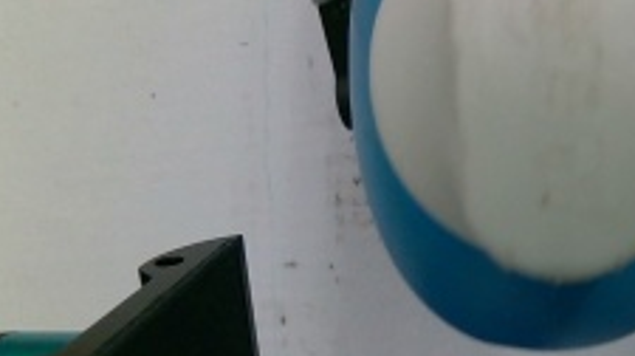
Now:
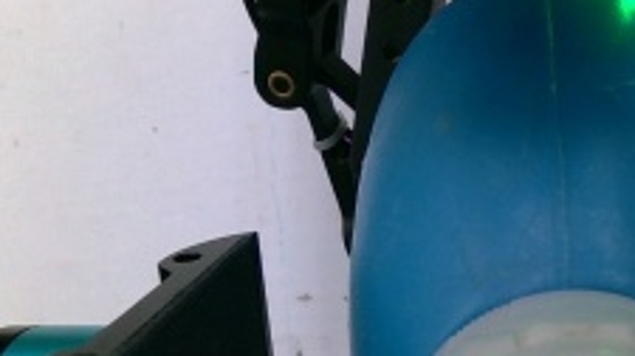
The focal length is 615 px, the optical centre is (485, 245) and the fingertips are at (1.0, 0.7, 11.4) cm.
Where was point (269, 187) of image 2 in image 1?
[262, 155]
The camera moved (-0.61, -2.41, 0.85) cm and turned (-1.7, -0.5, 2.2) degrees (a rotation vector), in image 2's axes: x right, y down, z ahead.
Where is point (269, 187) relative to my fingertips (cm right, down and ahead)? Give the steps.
In image 1: (262, 155)
Lens distortion: small
Without the rotation = (262, 155) rotated by (1.7, 0.5, -2.2) degrees = (263, 145)
Disparity in y = 145 - 187 = -42 px
Pixels from centre = 145 - 245 = -100 px
Depth = (focal length * move down - pixels from centre * move ahead) / disparity = (615 * (-2.41) - (-100) * 0.85) / (-42) = (-1482.15 - (-85)) / (-42) = -1397.15 / (-42) = 33.3 cm
Right of the camera = (x - centre x) * depth / focal length = (269 - 485) * 33.3 / 615 = -11.7 cm
Down from the camera = (y - centre y) * depth / focal length = (187 - 245) * 33.3 / 615 = -3.1 cm
From the fingertips = (right, down, depth) - fingertips = (-11.7, -3.1, 33.3) - (1.0, 0.7, 11.4) = (-12.7, -3.8, 21.9) cm
If I closed now, would that point be between the fingertips? no
